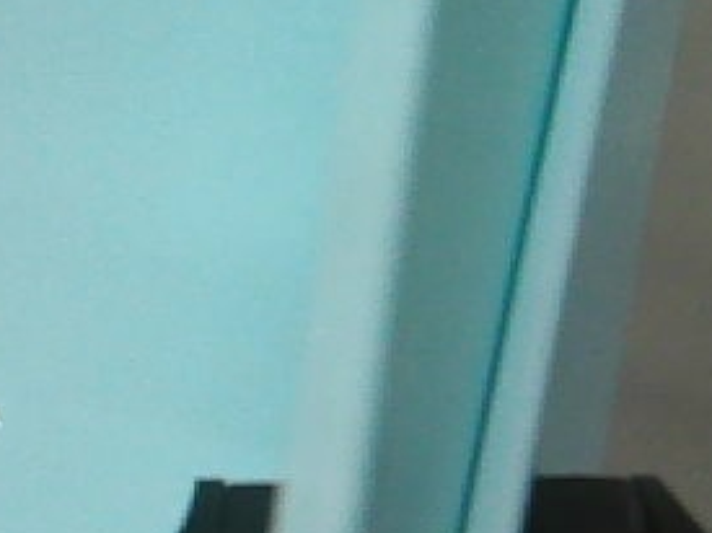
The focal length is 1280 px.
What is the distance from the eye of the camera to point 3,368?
209 mm

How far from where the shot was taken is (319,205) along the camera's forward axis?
0.203m

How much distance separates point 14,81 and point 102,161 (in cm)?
1.9

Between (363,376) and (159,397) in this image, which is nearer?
(363,376)

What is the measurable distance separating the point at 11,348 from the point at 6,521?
0.028 metres

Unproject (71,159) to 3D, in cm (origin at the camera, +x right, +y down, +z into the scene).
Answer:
(-4.5, -1.7, 20.5)

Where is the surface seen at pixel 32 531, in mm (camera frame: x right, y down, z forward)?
(-51, 42, 210)

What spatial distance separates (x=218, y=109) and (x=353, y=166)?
0.424 ft

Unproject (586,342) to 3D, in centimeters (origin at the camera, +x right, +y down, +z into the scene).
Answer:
(3.4, 1.1, 18.8)

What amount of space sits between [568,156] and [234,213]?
0.100 metres

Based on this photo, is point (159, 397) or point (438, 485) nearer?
point (438, 485)

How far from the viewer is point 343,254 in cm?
7.5

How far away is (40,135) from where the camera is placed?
20.5 cm

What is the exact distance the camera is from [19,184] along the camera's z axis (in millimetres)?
207

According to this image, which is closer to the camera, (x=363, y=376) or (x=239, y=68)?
(x=363, y=376)

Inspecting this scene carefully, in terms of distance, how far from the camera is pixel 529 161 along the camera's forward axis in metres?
0.111

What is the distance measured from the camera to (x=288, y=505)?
0.255 feet

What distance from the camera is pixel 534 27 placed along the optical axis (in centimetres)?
10.5

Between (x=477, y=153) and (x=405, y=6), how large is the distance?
0.070 feet

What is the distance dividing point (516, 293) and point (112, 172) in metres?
0.110

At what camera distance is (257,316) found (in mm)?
205
